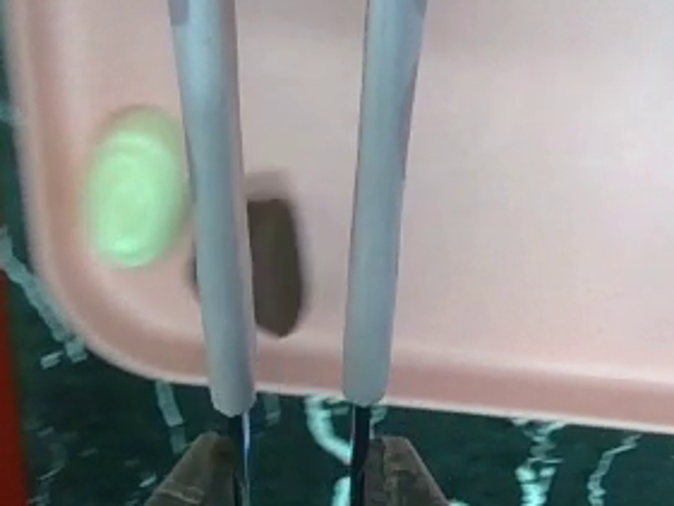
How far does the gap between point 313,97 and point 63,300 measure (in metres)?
0.080

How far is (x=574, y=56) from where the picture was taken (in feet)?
0.741

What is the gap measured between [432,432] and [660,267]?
76mm

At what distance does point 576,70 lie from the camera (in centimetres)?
22.7

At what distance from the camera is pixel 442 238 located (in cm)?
24.9

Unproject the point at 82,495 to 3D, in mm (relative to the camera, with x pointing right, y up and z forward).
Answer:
(-75, -72, 306)

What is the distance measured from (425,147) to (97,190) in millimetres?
75

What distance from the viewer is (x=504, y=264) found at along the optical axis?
0.251 meters

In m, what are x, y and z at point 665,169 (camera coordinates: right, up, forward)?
(0.074, 0.019, 0.234)

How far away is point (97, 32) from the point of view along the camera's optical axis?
0.237 meters

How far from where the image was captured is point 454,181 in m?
0.243

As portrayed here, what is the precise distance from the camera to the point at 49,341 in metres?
0.281

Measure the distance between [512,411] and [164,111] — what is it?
0.364 ft

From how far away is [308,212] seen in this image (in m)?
0.250

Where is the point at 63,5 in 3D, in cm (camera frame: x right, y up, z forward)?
(-6.0, 5.4, 23.5)

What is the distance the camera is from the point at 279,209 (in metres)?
0.246
